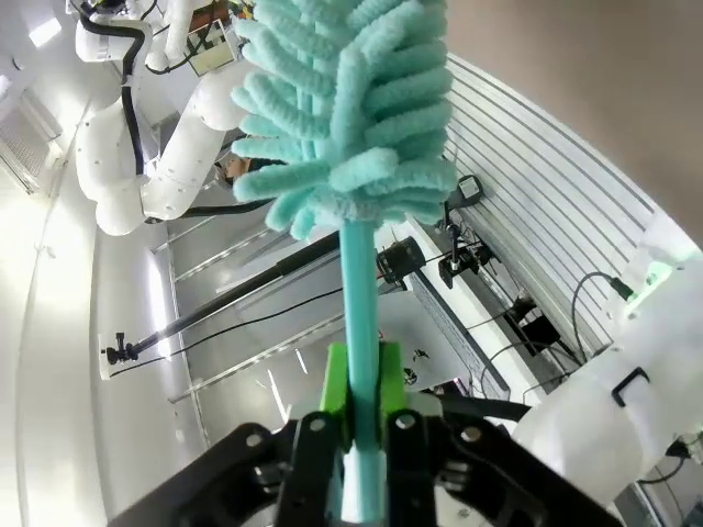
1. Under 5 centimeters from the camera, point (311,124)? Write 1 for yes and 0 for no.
0
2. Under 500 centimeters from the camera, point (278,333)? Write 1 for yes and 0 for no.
1
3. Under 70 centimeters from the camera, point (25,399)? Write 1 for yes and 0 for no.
0
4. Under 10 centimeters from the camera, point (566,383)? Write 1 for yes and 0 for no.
0
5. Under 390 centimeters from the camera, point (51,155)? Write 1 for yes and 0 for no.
1
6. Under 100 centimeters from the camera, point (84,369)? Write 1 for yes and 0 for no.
0
